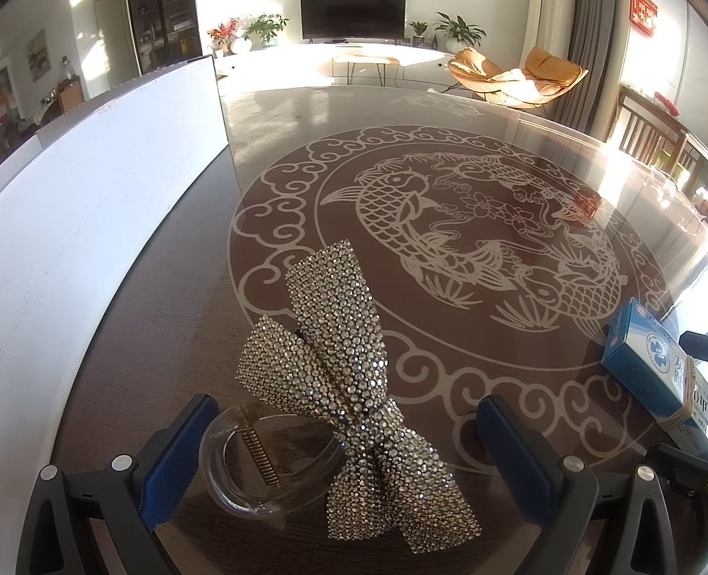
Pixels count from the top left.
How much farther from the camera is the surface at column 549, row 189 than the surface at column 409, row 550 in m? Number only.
0.158
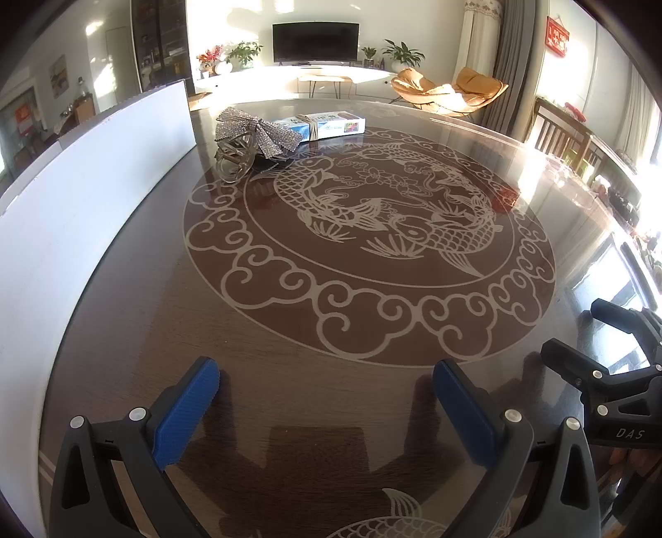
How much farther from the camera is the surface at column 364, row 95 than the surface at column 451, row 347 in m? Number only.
1.990
